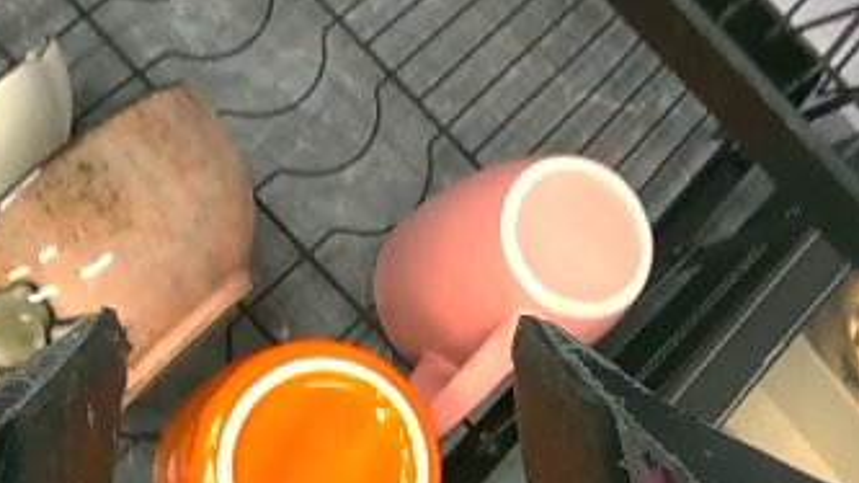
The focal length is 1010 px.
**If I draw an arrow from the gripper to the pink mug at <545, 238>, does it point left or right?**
right

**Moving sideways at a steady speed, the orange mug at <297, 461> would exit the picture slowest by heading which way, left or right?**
right

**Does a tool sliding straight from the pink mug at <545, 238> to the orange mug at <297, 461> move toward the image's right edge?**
no

